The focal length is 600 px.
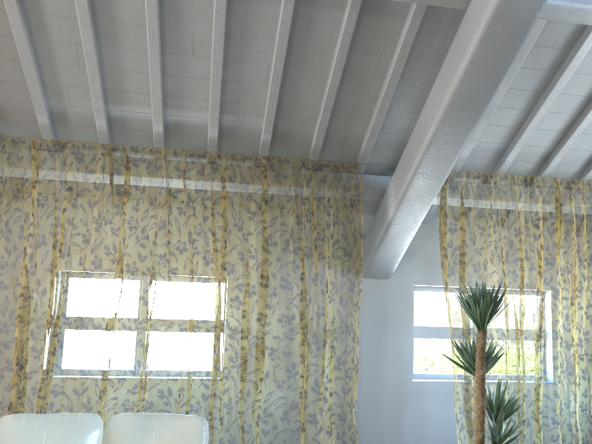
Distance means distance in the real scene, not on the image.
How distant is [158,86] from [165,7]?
64cm

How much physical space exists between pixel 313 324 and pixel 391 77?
633 cm

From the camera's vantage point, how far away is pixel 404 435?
569 cm

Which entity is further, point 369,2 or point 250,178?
point 250,178

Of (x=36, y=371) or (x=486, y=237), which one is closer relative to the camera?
(x=36, y=371)

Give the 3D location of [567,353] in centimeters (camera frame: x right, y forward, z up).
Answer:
(510, 1114, -248)

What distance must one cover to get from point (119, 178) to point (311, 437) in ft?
18.0

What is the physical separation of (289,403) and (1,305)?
507 centimetres

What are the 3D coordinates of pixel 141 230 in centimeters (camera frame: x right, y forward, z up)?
(-271, 1065, -14)

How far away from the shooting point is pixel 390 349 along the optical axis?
579 cm

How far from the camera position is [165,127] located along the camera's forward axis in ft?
16.0

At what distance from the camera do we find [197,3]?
3.94 meters

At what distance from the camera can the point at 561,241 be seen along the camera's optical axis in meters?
16.0

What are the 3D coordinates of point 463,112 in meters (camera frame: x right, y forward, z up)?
(1.12, 4.01, 0.73)

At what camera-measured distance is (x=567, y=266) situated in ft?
36.3

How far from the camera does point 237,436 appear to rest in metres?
9.84

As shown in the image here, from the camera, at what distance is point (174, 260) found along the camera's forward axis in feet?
33.9

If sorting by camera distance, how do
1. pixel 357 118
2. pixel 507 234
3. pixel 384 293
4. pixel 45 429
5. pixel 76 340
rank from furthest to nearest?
pixel 507 234 → pixel 76 340 → pixel 384 293 → pixel 357 118 → pixel 45 429

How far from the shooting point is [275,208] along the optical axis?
11.1m

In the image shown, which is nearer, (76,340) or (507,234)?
(76,340)

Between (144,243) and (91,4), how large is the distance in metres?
7.07

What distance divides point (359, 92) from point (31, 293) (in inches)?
305

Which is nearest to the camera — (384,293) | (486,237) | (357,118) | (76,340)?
(357,118)
